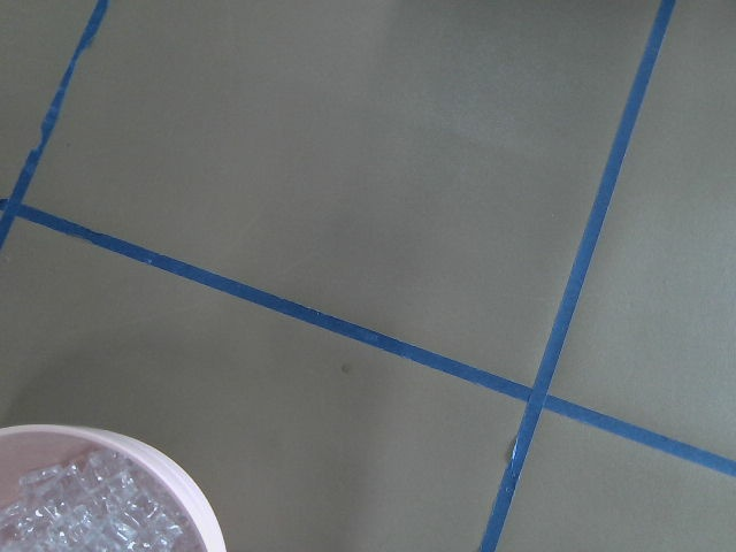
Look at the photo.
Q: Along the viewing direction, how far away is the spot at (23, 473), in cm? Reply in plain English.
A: I'd estimate 33.4cm.
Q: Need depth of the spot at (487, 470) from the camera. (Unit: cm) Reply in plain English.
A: Approximately 36.2cm.
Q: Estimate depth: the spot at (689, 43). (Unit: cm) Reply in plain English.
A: I'd say 39.0cm.
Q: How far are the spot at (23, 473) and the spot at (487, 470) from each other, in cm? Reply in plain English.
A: Approximately 30.0cm.
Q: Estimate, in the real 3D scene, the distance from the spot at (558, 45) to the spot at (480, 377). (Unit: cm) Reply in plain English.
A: roughly 25.0cm
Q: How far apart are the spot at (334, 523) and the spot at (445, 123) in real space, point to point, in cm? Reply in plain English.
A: Just about 29.2cm.
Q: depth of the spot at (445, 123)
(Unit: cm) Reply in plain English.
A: Its depth is about 38.9cm.
